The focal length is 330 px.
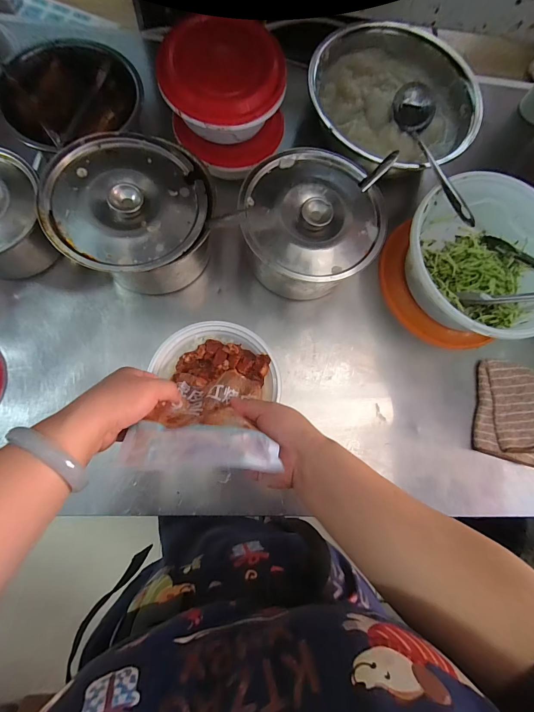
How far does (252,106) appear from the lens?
42.8cm

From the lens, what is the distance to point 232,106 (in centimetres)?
42.6

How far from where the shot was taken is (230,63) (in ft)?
1.38

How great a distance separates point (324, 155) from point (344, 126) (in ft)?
0.37

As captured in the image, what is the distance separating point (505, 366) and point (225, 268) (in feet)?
1.67

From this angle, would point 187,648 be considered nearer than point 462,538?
Yes

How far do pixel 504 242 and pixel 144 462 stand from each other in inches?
24.91

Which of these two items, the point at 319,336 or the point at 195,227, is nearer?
the point at 195,227

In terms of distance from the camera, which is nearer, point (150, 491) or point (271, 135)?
point (150, 491)

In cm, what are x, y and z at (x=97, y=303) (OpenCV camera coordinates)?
(-25.0, -7.8, 48.6)

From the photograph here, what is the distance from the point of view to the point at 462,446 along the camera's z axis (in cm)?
49.4

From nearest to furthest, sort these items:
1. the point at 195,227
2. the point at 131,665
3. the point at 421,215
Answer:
1. the point at 131,665
2. the point at 195,227
3. the point at 421,215

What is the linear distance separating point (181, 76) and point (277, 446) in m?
0.47

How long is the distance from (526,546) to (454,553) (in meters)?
1.14

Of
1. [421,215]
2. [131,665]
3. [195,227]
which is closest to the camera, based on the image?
[131,665]

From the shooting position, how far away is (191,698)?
154mm

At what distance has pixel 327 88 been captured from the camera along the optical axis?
553 millimetres

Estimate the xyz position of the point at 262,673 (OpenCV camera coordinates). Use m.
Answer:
(-0.002, 0.157, 0.163)

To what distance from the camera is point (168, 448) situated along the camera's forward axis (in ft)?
0.91

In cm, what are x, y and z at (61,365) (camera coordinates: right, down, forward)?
(-28.7, 1.4, 45.9)

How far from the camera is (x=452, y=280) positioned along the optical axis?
1.679ft

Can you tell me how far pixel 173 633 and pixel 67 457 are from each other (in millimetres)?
135

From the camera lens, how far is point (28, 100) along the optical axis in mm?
474
